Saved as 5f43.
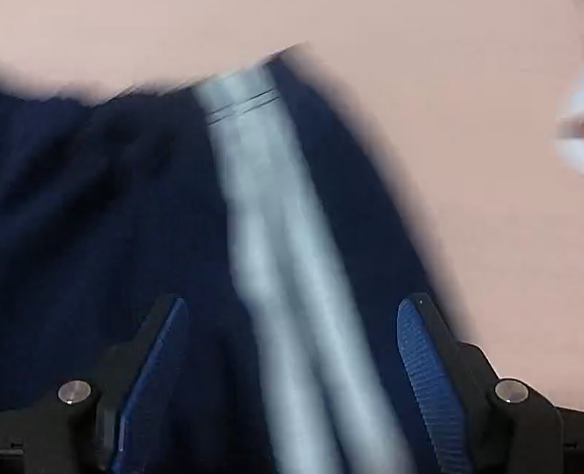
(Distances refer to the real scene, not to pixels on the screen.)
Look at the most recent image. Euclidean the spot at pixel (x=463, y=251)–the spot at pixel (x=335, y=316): 59 mm
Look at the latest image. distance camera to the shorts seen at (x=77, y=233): 186 mm
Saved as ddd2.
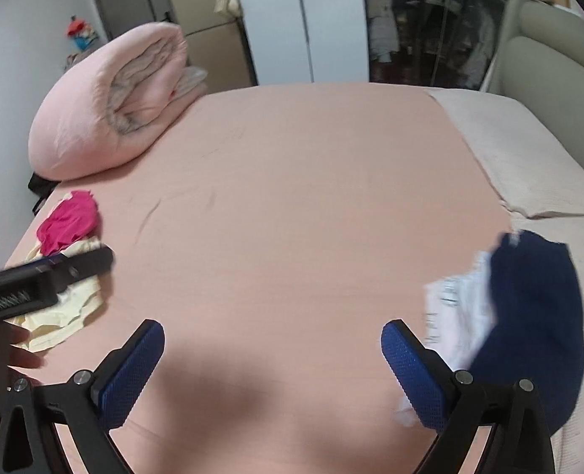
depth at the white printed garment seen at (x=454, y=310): 272 mm
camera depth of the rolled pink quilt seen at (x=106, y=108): 539 mm
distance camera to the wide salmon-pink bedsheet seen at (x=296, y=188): 514 mm
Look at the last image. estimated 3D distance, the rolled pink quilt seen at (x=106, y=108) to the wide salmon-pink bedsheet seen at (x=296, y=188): 611 mm
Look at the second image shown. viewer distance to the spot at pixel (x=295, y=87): 913 mm
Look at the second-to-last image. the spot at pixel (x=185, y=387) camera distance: 154 mm
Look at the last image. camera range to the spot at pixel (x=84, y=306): 364 mm
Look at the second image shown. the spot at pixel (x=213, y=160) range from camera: 633 mm
